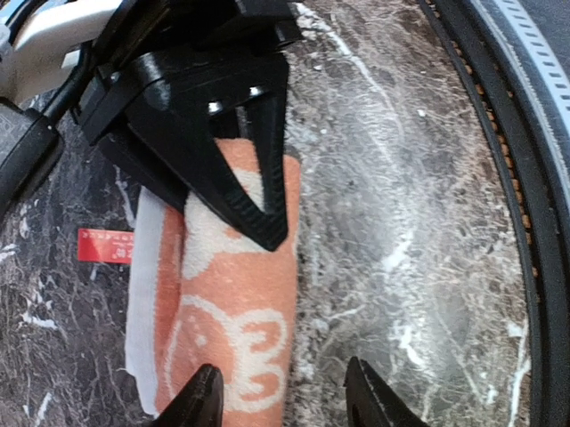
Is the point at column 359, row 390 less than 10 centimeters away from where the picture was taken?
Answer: Yes.
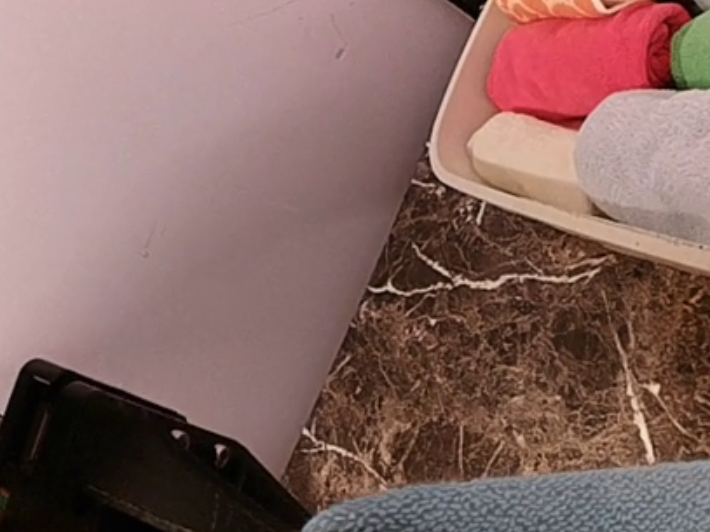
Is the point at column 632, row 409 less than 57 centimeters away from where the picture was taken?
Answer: Yes.
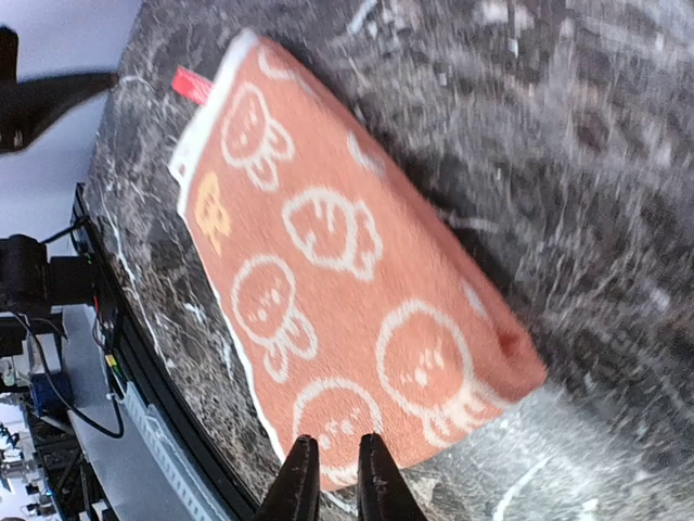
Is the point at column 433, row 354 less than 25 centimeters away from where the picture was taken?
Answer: Yes.
